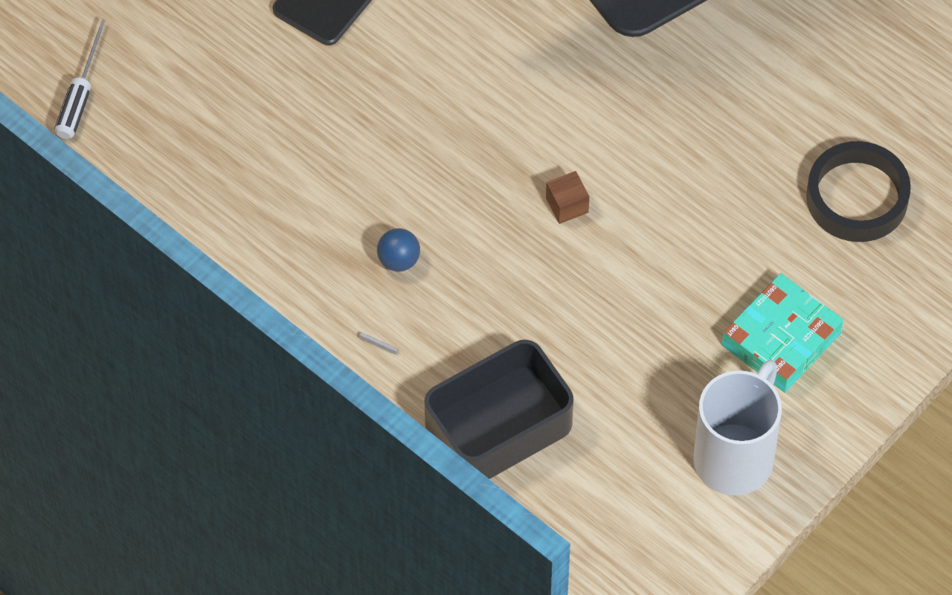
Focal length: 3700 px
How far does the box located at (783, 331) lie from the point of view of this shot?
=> approximately 10.9 feet
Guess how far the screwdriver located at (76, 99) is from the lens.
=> approximately 11.3 feet
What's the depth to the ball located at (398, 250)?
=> approximately 11.0 feet
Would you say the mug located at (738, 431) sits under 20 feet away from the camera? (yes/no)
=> yes
